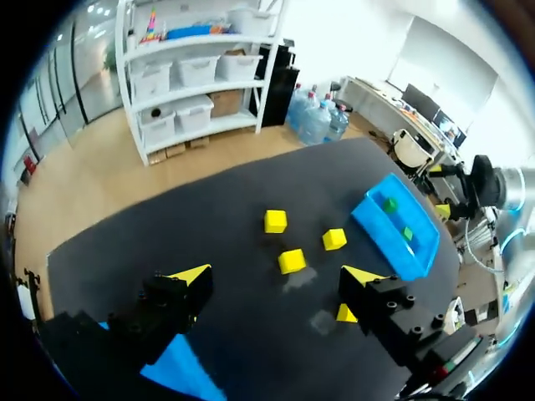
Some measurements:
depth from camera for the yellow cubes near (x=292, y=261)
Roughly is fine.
26 centimeters.
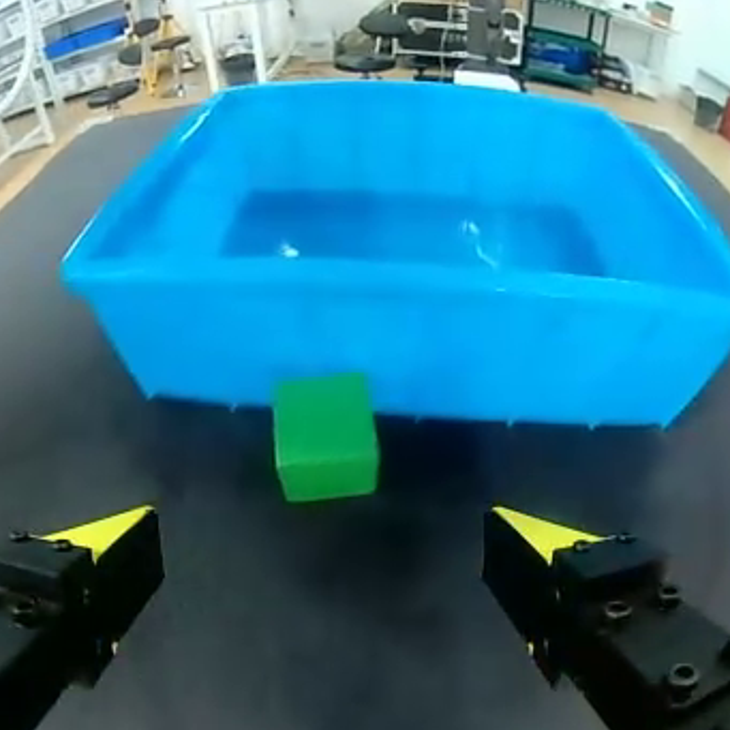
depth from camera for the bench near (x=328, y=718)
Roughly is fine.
10 centimeters.
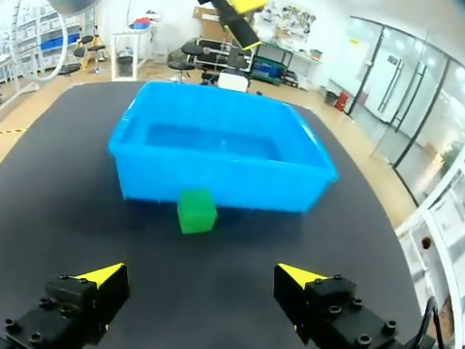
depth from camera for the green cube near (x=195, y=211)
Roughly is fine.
18 centimeters.
